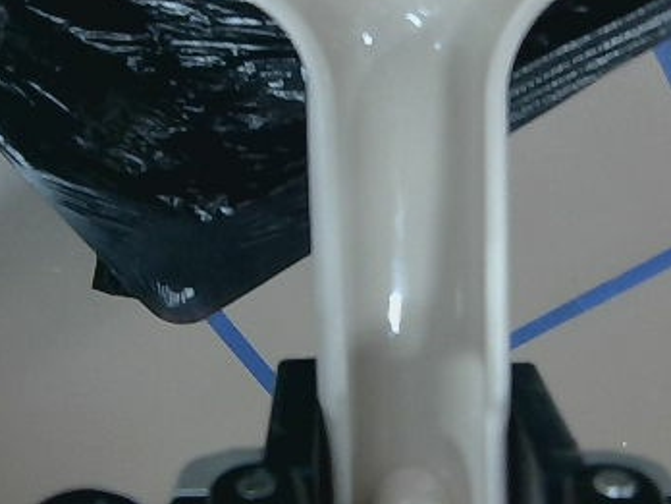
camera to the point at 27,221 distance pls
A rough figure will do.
416 millimeters
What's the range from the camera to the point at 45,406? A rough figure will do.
466 millimeters
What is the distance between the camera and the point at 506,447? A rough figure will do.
147 millimeters
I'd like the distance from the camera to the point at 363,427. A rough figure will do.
152 millimeters
